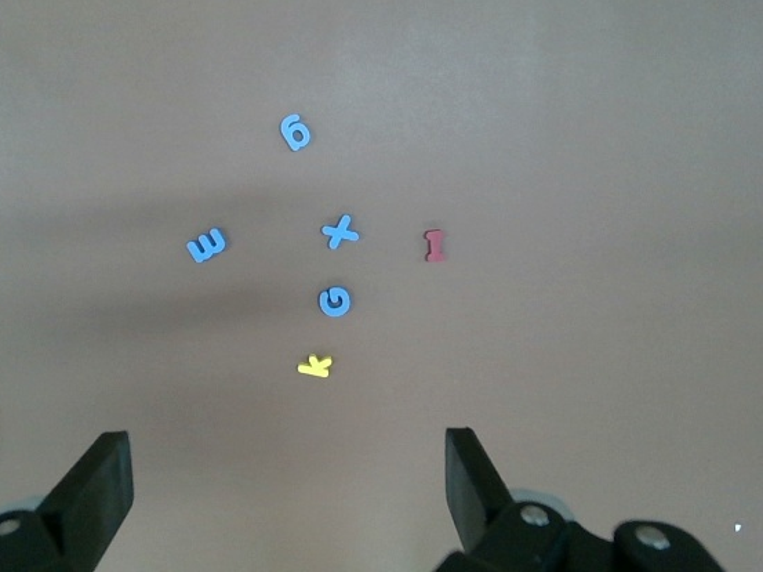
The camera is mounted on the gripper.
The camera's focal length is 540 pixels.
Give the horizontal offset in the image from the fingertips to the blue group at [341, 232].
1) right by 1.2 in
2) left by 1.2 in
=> 1
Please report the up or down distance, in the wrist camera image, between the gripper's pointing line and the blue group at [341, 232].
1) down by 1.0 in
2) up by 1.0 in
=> 2
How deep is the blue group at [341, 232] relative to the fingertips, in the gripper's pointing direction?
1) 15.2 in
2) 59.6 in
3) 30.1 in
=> 1
